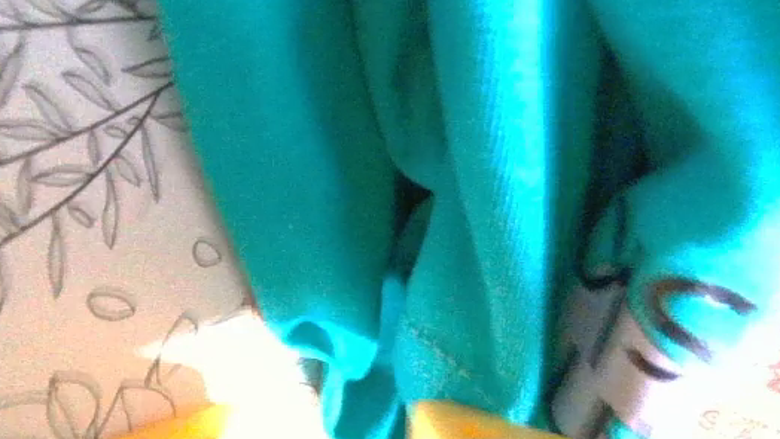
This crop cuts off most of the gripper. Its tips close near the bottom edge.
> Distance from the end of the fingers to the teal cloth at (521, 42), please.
roughly 6.6 cm
